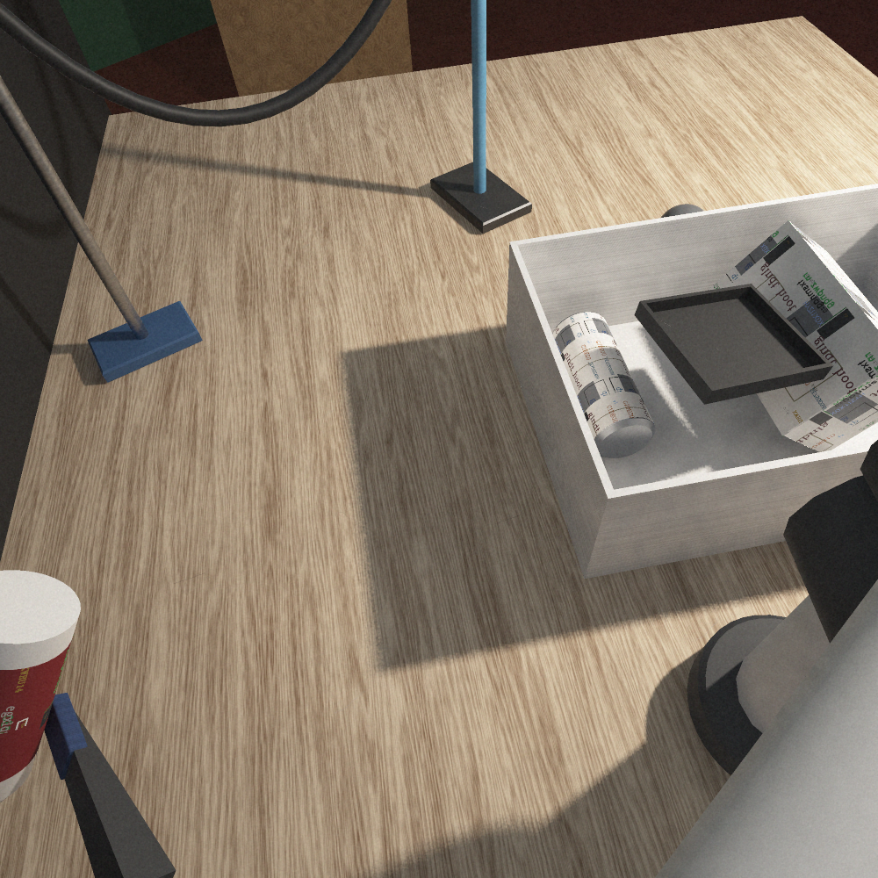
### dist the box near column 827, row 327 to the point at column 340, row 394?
Approx. 41.6 centimeters.

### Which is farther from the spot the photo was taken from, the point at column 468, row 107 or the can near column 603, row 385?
The point at column 468, row 107.

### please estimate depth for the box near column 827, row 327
Approx. 50.6 centimeters.

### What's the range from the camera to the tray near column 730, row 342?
Approx. 51.4 centimeters.

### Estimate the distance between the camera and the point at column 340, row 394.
Approx. 62.6 centimeters.

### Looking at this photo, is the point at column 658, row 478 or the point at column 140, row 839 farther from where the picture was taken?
The point at column 658, row 478.

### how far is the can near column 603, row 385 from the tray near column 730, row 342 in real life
Approx. 10.2 centimeters.

